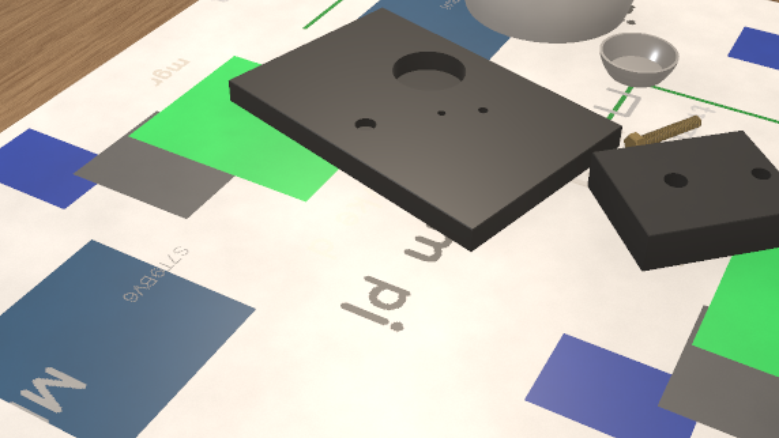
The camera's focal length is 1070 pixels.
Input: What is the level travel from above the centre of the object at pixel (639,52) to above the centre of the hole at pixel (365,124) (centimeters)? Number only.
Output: 20
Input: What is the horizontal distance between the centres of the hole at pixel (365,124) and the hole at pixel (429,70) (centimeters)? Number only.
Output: 7
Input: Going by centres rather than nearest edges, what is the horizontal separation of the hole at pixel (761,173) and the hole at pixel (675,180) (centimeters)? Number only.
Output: 5
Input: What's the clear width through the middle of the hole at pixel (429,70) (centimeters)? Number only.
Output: 5
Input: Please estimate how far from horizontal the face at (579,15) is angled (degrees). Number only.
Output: 77
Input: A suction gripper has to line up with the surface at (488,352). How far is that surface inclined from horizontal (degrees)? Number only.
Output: 0
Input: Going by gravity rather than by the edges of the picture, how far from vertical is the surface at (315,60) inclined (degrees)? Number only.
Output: 90
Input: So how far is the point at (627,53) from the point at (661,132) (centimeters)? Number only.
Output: 10
